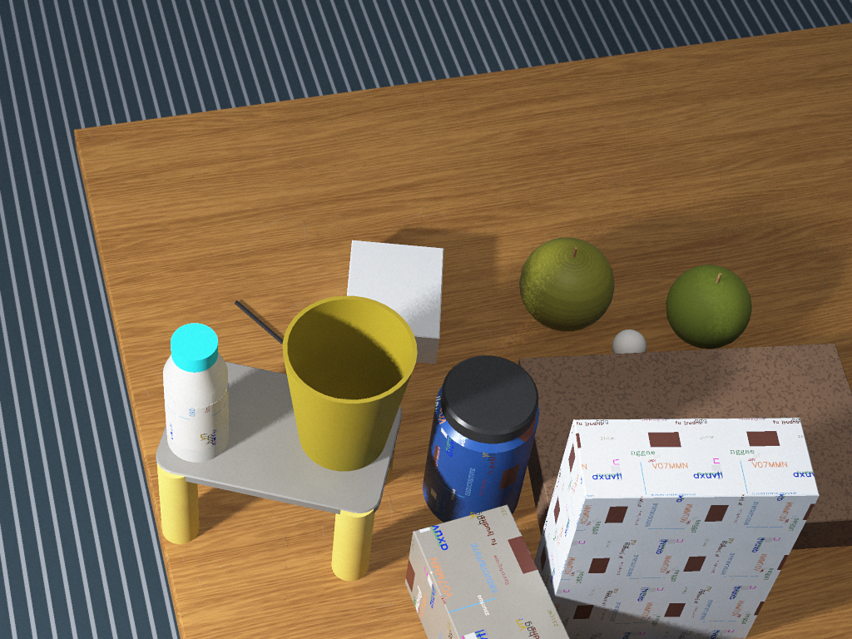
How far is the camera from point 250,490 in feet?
3.689

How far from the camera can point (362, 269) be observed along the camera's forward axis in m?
1.321

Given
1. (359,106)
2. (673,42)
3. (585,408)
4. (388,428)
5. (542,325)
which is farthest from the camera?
(673,42)

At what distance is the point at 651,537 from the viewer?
3.485 feet

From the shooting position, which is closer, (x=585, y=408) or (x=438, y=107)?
(x=585, y=408)

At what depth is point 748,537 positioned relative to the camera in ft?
3.514

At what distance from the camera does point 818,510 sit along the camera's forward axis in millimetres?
1212

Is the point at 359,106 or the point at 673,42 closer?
the point at 359,106

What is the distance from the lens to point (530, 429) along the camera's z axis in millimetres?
1145

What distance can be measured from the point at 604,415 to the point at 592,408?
0.42 inches

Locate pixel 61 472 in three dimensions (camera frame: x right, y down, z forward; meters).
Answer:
(-0.460, 0.193, 2.096)

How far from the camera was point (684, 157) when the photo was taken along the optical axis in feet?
4.850

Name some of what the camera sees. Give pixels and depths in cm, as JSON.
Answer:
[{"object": "ball", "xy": [629, 342], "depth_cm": 131.1}, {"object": "jar", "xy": [480, 438], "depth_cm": 112.5}]

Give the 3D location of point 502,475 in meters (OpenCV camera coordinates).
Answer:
(0.053, 0.109, 1.160)

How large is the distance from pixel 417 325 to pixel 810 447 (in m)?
0.313

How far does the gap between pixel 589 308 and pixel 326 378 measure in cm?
25.2

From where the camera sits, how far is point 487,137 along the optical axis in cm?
147.2

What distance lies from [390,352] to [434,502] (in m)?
0.147
